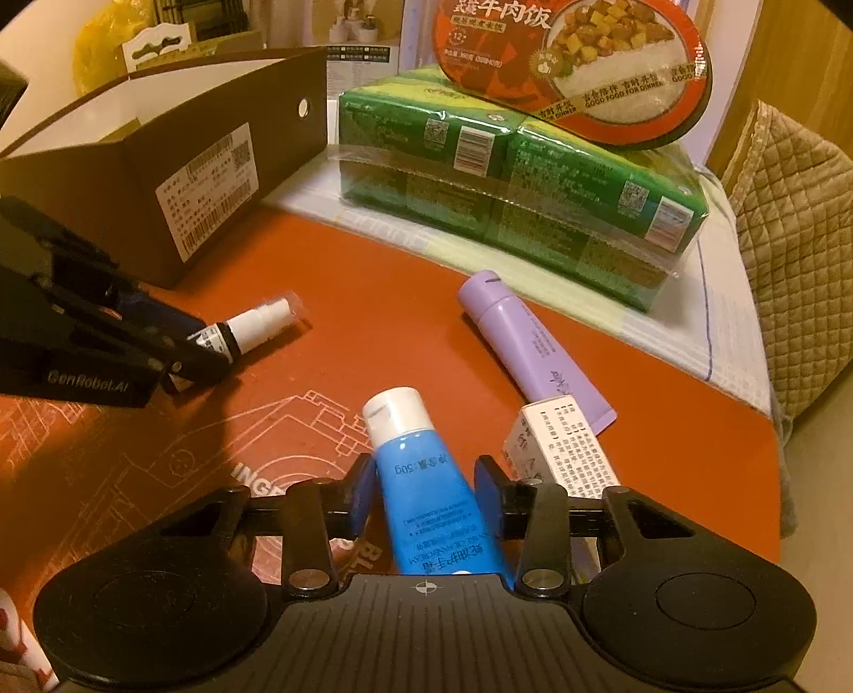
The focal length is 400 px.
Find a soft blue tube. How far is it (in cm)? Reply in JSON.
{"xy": [440, 535], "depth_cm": 11.4}
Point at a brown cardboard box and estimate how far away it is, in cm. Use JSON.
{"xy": [226, 126], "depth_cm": 22.3}
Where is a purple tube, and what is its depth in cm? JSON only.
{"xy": [540, 367], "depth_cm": 20.2}
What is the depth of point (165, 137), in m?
0.17
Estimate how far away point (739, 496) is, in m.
0.18
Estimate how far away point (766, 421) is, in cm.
21.3
